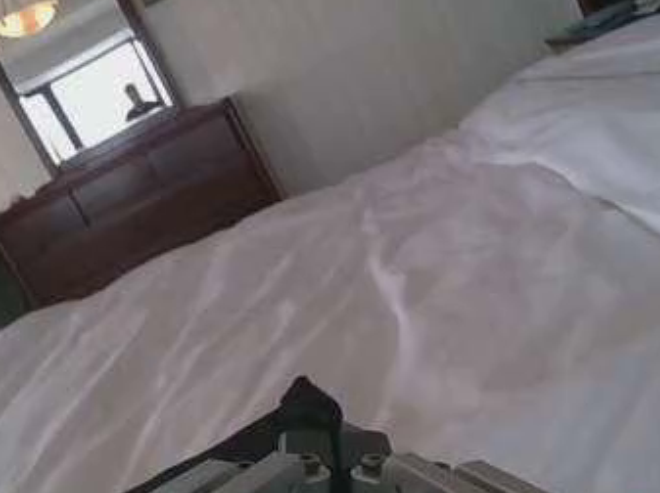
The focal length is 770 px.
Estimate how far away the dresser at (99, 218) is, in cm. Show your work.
Real size ~ 113.3 cm
Edge pixels: (9, 265), (251, 141)
Size in the image = sqrt((251 - 9)**2 + (265 - 141)**2) = 272 px
Depth = focal length * real size / size in the image = 770 * 113.3 / 272 = 320.7 cm
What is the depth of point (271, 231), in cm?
142.2
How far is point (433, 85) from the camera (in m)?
3.50
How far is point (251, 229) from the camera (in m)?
1.52
